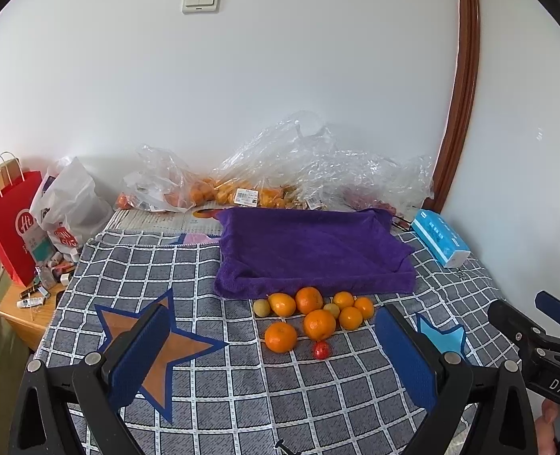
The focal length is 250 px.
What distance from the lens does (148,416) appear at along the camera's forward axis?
0.572 feet

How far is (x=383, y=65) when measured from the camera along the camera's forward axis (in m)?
0.522

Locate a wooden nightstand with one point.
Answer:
[30, 314]

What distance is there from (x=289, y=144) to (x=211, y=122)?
202mm

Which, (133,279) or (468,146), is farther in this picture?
(468,146)

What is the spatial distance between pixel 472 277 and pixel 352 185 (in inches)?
14.74

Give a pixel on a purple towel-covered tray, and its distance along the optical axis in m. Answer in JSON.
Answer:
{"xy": [314, 250], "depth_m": 0.465}

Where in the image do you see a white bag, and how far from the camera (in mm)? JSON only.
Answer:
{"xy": [70, 206], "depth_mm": 426}

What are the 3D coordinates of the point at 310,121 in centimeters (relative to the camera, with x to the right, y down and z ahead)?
(7.9, -27.5, 59.1)

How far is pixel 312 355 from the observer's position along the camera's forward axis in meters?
0.280

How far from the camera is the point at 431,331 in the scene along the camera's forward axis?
321mm

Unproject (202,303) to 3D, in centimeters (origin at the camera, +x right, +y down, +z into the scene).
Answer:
(-10.9, 10.6, 32.1)

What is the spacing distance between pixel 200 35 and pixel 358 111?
452 mm

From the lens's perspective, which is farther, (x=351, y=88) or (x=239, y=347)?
(x=351, y=88)

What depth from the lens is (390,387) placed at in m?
0.239

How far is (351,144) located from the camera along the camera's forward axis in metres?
0.639

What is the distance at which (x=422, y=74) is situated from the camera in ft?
1.771

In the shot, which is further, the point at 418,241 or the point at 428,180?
the point at 428,180

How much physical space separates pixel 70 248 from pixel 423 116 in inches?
43.28

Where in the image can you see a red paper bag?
(10,222)

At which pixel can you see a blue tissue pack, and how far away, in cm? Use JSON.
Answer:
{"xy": [439, 242], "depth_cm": 47.8}

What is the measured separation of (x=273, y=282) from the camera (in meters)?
0.339
